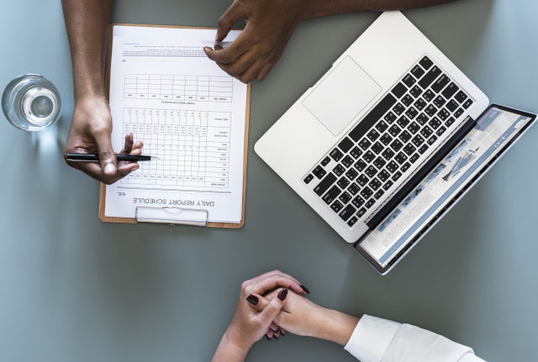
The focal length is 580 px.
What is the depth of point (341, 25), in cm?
92.9
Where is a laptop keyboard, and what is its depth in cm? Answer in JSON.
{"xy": [387, 140], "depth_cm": 91.2}
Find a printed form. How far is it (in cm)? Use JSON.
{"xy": [176, 123], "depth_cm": 94.0}
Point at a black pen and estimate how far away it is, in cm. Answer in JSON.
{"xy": [118, 157], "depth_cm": 88.4}
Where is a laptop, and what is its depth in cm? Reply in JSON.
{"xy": [388, 140], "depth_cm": 91.2}
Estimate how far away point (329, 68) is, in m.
0.931
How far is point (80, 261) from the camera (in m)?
0.953
